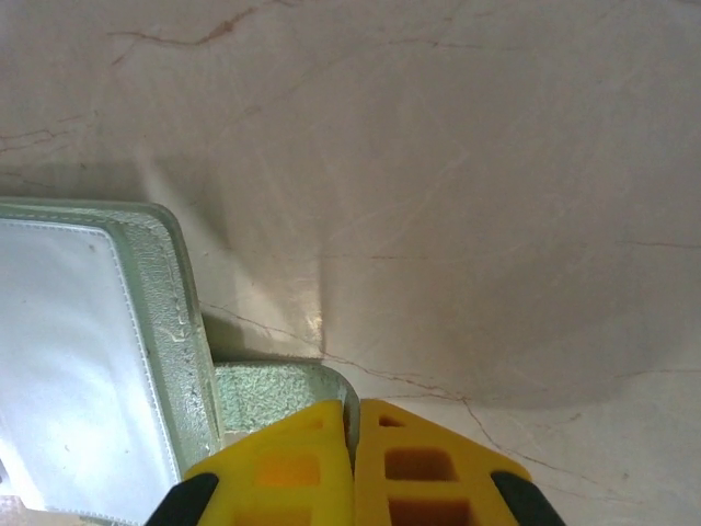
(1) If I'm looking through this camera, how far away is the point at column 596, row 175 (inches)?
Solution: About 3 inches
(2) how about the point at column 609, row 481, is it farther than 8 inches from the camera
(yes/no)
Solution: No
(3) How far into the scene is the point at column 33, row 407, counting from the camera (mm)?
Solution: About 113 millimetres
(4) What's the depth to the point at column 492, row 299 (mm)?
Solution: About 86 millimetres
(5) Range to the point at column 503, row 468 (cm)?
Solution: About 6 centimetres
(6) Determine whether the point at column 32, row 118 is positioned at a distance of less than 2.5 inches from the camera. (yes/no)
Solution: No
